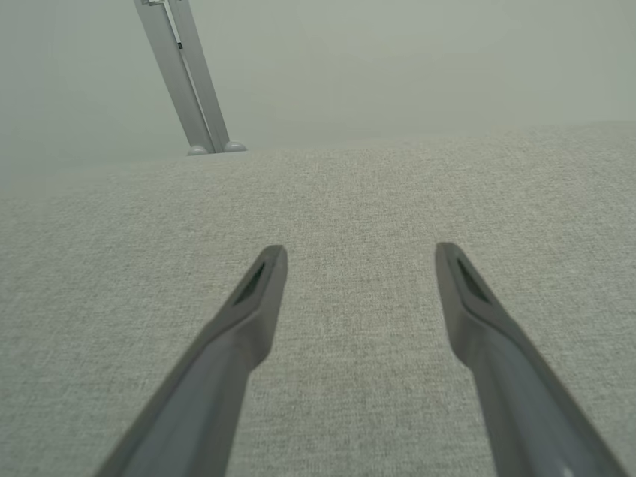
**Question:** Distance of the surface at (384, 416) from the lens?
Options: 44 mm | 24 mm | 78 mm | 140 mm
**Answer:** 140 mm

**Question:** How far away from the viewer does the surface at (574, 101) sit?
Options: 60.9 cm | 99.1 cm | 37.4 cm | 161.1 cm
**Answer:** 60.9 cm

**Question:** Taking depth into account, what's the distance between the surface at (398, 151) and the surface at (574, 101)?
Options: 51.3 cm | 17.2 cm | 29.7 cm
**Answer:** 51.3 cm

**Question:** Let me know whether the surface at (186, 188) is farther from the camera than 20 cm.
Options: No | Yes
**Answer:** Yes

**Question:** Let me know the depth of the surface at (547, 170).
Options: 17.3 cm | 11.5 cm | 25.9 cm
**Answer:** 25.9 cm

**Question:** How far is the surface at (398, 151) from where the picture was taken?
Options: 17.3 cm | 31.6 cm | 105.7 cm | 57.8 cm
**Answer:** 31.6 cm

